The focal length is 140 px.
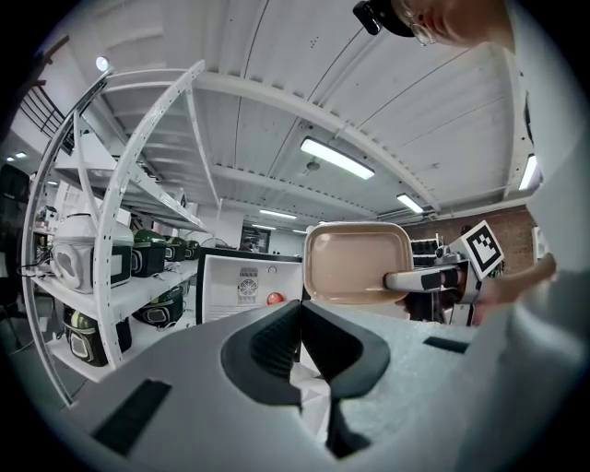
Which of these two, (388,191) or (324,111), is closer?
(324,111)

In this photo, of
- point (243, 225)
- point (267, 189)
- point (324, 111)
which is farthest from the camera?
point (243, 225)

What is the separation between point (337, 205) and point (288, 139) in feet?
7.627

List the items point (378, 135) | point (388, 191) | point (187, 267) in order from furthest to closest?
point (388, 191)
point (378, 135)
point (187, 267)

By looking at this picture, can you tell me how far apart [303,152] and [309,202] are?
5.903 ft

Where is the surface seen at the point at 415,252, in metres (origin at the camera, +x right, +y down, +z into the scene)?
(3.245, 0.514, 3.137)

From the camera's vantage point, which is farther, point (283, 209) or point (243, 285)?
point (283, 209)

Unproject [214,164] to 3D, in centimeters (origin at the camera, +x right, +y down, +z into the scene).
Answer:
(-173.7, -145.4, 251.2)

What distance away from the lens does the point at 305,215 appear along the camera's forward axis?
464.5 centimetres

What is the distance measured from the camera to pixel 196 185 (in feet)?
4.120

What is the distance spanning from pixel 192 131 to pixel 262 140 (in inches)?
63.19

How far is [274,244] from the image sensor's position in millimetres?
4582

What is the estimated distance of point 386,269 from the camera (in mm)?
192

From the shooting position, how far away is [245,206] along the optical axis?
4344mm

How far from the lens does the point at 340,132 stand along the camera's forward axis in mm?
1385

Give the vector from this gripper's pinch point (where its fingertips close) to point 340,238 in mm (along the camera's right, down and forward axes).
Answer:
(60, -46, 102)

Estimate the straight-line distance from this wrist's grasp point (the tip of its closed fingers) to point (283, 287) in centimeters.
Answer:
62.6

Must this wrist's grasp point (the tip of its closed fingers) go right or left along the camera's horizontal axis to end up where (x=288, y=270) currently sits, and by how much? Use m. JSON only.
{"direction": "left", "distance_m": 0.052}

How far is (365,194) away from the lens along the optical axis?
10.424 ft

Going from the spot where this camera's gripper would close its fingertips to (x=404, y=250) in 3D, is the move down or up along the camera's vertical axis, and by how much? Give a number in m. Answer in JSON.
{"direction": "up", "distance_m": 0.027}

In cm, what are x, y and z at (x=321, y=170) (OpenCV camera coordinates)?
(47.0, -122.7, 253.6)

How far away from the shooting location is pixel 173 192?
0.854 metres

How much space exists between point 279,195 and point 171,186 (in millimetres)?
3011

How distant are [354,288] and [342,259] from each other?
4.8 centimetres

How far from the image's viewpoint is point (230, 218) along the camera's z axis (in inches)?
181.43

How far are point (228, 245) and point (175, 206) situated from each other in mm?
4372
